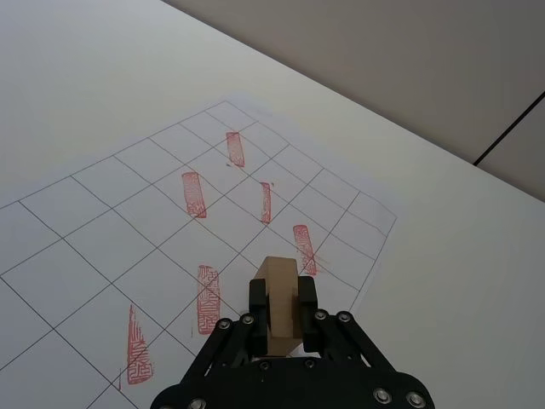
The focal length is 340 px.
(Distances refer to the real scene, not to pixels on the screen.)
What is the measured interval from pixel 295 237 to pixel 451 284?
11.4 centimetres

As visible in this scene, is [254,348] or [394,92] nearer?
[254,348]

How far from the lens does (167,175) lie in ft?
0.84

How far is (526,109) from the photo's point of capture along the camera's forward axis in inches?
13.90

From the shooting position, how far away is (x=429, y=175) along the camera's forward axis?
305 millimetres

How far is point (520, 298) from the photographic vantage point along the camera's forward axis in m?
0.23

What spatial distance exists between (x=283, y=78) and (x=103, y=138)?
199 millimetres

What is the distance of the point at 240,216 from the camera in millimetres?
248

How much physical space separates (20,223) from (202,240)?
0.11 metres

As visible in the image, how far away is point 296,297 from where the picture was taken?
0.17 meters

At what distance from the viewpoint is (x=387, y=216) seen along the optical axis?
0.27 m

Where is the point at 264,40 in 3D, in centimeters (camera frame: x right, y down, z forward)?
(-0.9, -20.8, 42.3)

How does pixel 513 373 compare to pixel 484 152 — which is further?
pixel 484 152

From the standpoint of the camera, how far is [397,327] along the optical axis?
208 mm

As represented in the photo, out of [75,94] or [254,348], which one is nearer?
[254,348]

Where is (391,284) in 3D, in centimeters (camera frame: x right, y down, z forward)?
(8.2, 5.5, 22.9)

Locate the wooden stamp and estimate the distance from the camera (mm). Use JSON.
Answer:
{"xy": [277, 273], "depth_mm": 171}

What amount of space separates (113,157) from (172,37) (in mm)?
188
